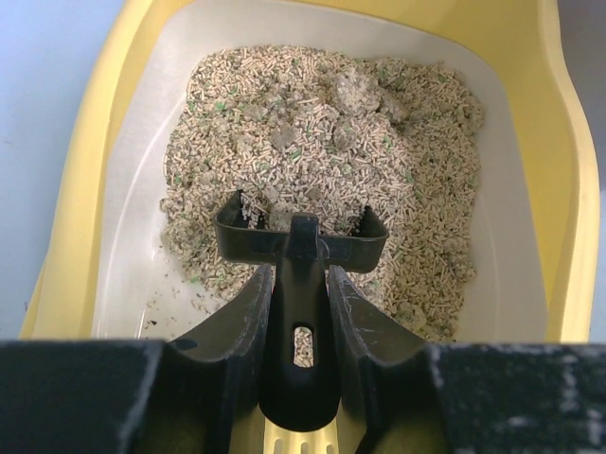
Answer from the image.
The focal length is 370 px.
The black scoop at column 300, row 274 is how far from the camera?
13.7 cm
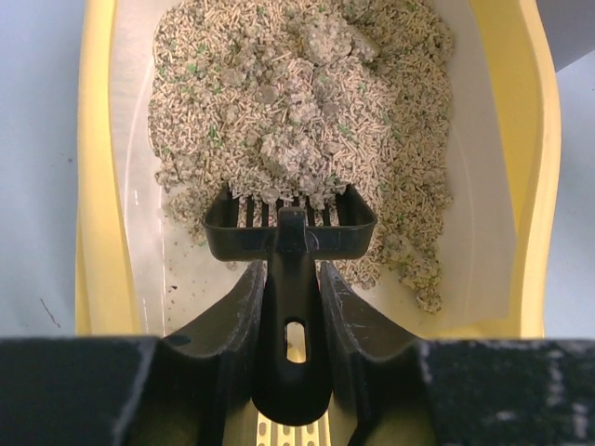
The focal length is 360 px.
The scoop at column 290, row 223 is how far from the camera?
15.9 cm
